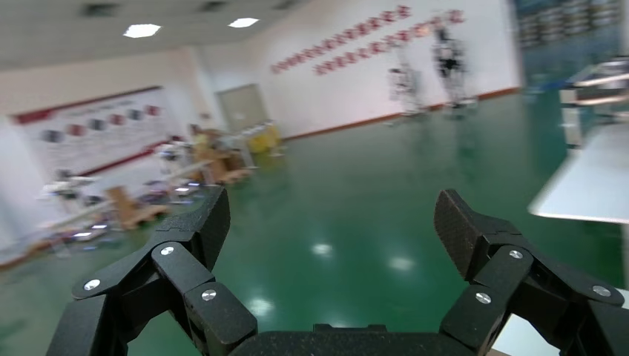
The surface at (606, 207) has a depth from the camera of 1.2 m.
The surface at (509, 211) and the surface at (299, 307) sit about 1.8 m from each other.
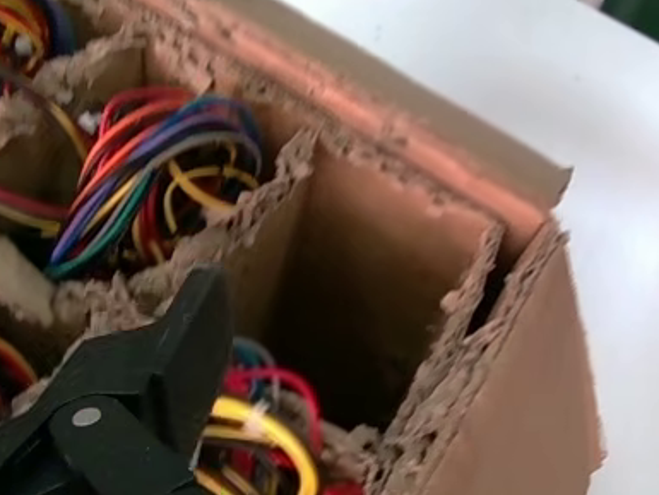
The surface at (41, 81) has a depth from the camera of 0.3 m.
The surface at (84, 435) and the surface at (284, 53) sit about 0.2 m from each other.
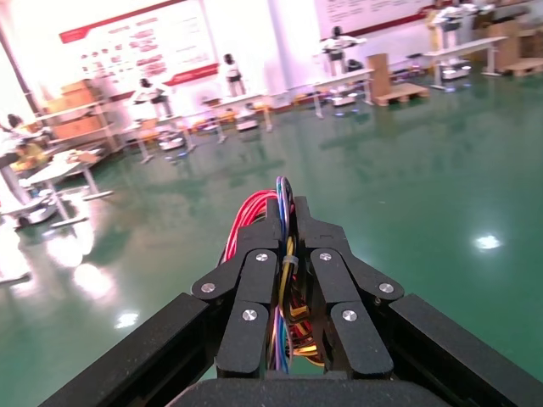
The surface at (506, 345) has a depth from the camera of 1.6 m.
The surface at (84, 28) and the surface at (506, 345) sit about 7.7 m from each other.
